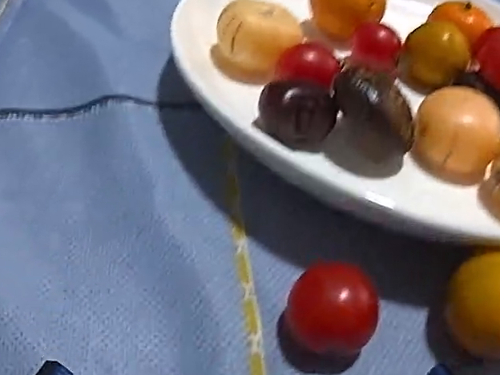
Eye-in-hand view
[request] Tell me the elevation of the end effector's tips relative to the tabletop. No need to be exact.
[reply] I'd estimate 26 mm.
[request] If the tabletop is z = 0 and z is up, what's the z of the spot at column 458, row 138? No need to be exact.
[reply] Its height is 29 mm.
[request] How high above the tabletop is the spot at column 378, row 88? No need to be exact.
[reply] Its height is 43 mm.
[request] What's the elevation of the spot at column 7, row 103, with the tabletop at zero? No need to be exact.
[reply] It's 0 mm up.
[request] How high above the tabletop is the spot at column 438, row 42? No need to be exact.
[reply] Its height is 36 mm.
